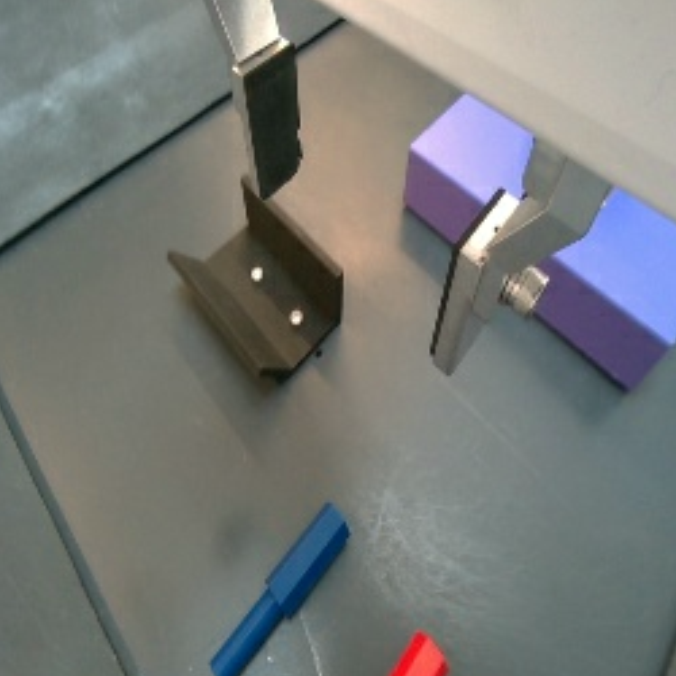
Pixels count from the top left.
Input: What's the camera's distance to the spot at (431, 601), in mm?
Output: 268 millimeters
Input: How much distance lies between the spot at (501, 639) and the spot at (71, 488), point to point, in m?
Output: 0.299 meters
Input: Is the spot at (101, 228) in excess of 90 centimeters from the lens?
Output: No
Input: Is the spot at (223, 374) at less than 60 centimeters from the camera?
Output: Yes
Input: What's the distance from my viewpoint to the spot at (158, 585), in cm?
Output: 27.0 centimeters
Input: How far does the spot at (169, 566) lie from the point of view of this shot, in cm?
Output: 27.5 centimeters
